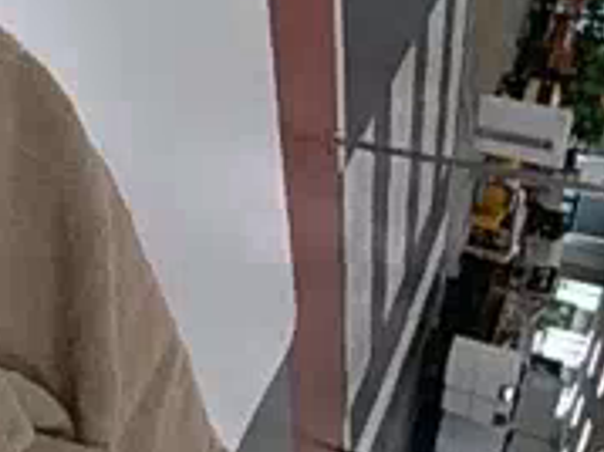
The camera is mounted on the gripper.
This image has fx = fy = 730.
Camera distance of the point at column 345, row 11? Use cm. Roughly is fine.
355 centimetres.
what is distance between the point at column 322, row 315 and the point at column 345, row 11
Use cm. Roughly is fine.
175 centimetres.
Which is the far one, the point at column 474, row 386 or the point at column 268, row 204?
The point at column 474, row 386.
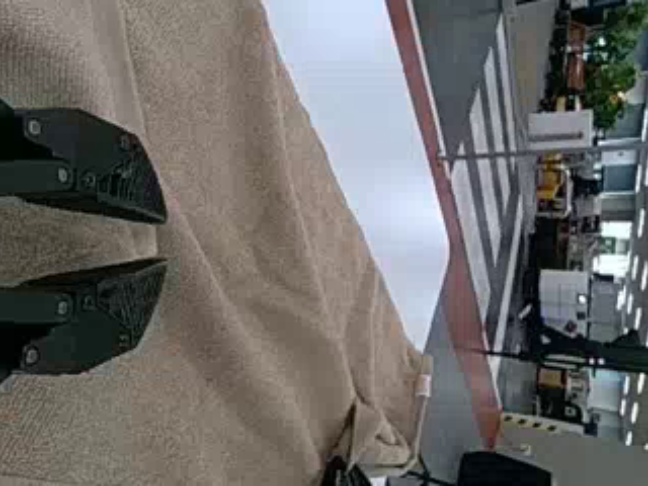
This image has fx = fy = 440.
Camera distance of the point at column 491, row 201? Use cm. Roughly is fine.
525 centimetres.
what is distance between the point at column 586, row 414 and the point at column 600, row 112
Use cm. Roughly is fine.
583 centimetres.
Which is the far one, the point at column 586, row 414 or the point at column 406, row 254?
The point at column 586, row 414.
